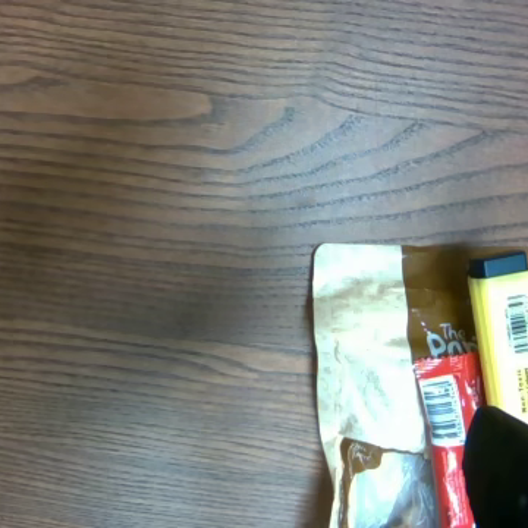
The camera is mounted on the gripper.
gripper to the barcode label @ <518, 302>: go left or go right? The answer is right.
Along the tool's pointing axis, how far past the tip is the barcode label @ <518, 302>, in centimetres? Close to 10.5 centimetres.
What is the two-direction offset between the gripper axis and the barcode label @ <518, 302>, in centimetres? The gripper should go 13.7 centimetres right and 3.2 centimetres down.
